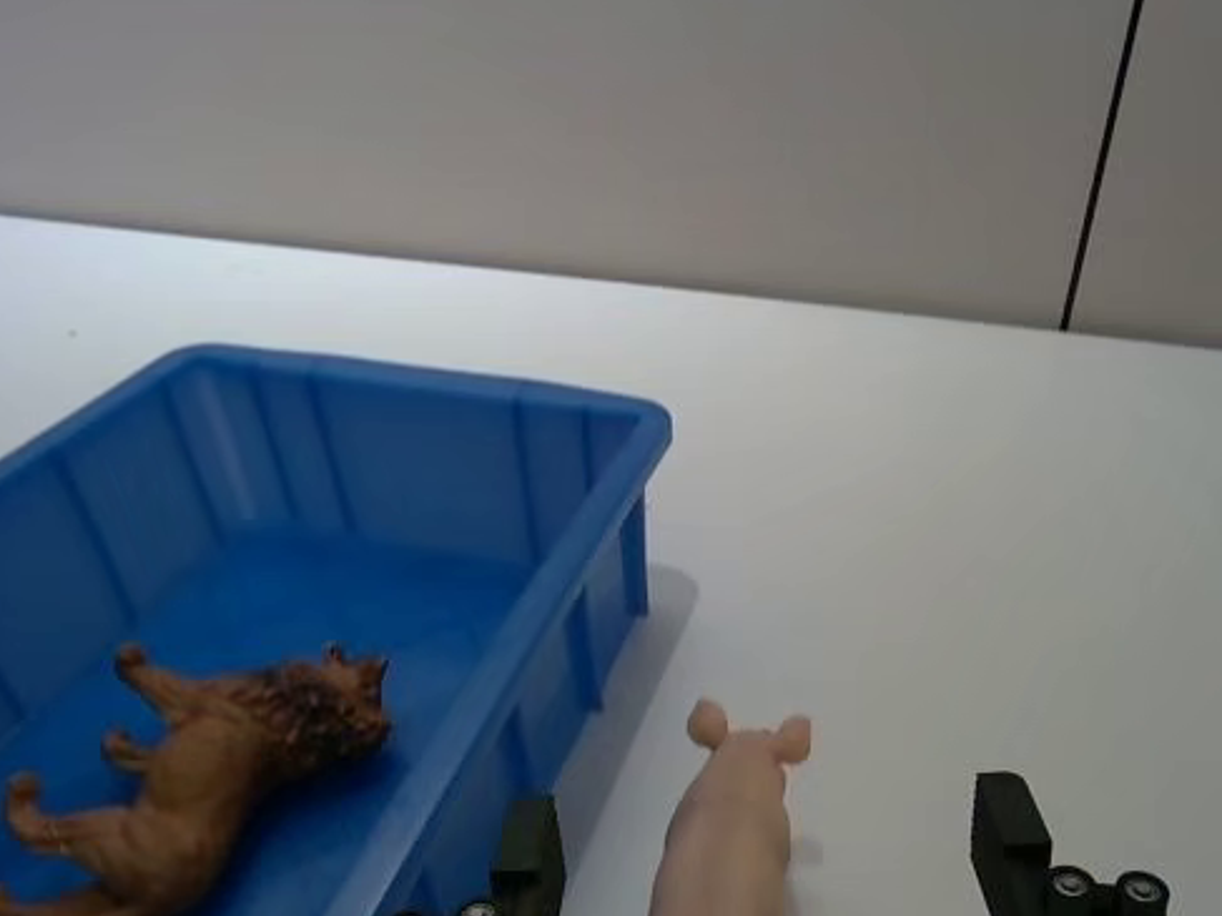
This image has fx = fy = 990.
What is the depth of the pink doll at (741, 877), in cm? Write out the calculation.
Actual size ≈ 2.8 cm
Endpoints: (659, 869), (789, 882)
Apparent size = √((789 - 659)² + (882 - 869)²) = 131 px
Distance from the camera = focal length · actual size / apparent size = 990 · 2.8 / 131 = 21.2 cm
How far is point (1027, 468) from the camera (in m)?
0.424
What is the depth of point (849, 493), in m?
0.407
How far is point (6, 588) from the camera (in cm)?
27.6
